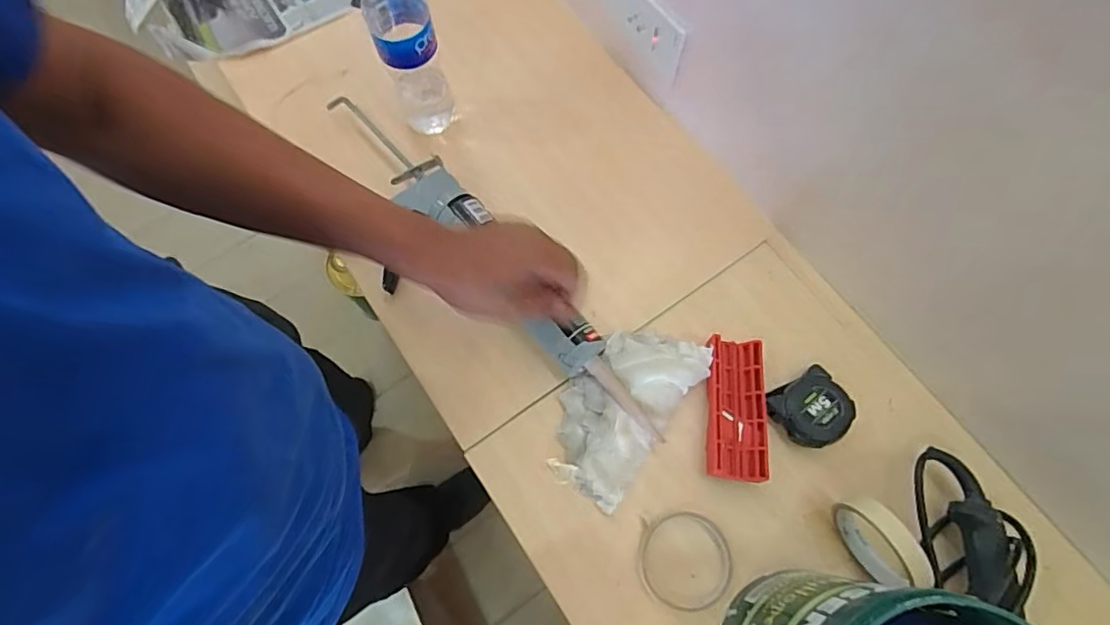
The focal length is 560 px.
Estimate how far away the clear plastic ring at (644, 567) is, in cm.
52.0
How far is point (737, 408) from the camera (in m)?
0.533
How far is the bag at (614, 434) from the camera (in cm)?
55.3
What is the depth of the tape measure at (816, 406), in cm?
55.0
